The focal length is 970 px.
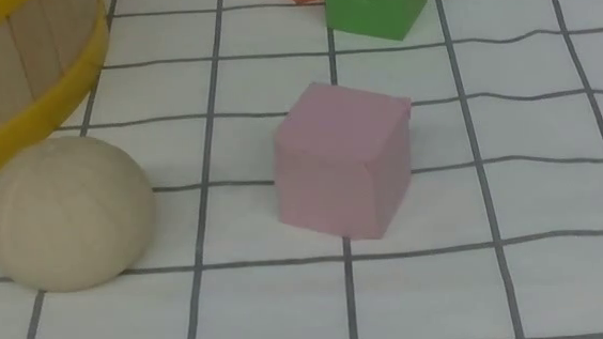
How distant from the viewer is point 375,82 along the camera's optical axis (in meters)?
0.37

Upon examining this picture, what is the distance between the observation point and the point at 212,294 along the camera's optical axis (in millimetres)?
295

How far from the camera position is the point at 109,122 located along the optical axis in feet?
1.22

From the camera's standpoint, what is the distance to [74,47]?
0.37 metres

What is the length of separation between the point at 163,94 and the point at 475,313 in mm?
164

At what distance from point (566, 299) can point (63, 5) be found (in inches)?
8.15

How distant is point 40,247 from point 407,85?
15.4cm

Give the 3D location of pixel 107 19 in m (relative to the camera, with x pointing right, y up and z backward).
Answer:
(-0.084, 0.065, -0.430)

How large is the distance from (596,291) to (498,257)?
31 millimetres

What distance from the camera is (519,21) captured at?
397 mm

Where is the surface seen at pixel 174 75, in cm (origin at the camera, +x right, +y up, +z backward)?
(-5.0, 3.7, -39.1)

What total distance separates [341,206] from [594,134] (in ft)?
0.33

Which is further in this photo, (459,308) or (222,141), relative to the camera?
(222,141)

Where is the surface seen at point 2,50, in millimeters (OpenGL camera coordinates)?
(-101, 40, -336)

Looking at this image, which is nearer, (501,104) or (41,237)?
(41,237)

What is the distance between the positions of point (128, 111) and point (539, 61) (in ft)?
0.52

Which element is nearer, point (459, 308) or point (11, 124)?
point (459, 308)

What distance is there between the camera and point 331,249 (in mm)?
305

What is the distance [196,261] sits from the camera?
0.31 metres

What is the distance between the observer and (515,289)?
0.933 feet

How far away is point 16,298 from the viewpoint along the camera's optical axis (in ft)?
0.98
